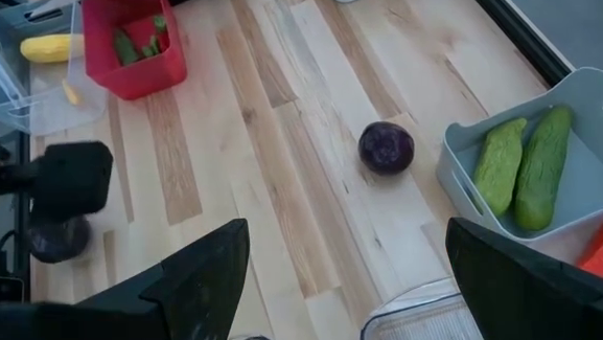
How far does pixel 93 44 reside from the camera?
1.725ft

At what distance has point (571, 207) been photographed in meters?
0.367

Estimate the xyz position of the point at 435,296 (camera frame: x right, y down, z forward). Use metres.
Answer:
(0.144, 0.136, 0.354)

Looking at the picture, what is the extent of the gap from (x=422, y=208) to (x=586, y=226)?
0.176m

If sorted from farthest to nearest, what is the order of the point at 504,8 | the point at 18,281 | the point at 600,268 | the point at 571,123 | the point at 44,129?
the point at 44,129
the point at 504,8
the point at 18,281
the point at 571,123
the point at 600,268

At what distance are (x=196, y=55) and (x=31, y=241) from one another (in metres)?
0.342

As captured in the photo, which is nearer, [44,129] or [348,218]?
[348,218]

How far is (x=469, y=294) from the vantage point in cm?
9.1

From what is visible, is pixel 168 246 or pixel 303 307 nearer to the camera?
pixel 303 307

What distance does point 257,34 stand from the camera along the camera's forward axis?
1.851 ft

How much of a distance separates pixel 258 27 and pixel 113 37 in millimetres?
240

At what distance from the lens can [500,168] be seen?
35.6 cm

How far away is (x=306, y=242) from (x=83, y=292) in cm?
28.0

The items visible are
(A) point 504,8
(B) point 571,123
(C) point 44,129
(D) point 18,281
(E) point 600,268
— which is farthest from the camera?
(C) point 44,129

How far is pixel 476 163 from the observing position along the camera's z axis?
0.399 meters

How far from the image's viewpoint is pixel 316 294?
37.6 cm

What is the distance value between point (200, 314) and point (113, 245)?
1.419 feet

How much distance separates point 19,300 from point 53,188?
26.6 cm

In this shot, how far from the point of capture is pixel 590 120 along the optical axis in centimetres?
37.5

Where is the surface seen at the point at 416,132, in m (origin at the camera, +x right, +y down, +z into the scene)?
(0.152, -0.049, 0.442)

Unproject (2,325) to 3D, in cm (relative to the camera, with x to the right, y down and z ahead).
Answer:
(-3.2, 1.7, 3.7)

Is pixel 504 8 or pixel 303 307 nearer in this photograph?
pixel 303 307

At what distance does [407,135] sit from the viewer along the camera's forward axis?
15.33 inches
